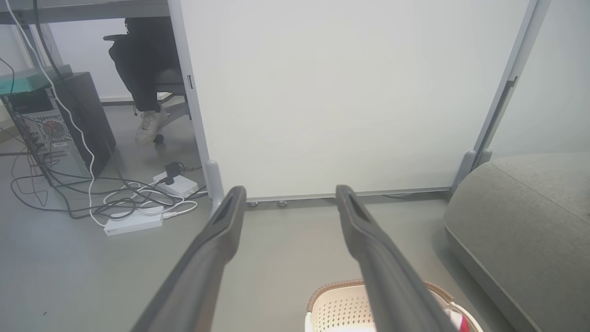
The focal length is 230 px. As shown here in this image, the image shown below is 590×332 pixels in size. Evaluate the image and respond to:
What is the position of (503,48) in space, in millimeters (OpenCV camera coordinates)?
(636, -342, 655)

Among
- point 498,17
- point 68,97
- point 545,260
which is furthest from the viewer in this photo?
point 68,97

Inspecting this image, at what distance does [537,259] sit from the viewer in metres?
0.40

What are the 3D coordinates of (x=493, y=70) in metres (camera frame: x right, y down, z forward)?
(0.631, -0.285, 0.687)

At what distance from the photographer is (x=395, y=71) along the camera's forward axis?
661 millimetres

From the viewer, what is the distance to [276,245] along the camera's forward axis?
741 mm

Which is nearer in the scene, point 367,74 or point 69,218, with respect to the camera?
point 367,74

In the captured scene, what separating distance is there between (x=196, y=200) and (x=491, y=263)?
3.189 ft

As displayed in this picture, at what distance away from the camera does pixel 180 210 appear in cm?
89.4

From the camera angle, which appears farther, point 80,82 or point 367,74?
point 80,82

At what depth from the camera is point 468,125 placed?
778 mm

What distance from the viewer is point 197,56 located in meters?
0.59

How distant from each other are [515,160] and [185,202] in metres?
1.08

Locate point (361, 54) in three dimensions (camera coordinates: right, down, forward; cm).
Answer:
(18.8, -29.6, 62.7)

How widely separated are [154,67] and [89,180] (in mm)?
647

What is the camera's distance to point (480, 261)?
527 millimetres

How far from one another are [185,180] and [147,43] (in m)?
0.72

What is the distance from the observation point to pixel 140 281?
62.7 centimetres

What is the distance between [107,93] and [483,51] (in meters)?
2.98

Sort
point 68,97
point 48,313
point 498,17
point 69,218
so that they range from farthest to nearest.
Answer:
point 68,97 > point 69,218 > point 498,17 > point 48,313

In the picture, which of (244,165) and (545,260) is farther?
(244,165)

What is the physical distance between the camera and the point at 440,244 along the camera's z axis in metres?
0.73

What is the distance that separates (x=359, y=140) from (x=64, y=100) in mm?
1233
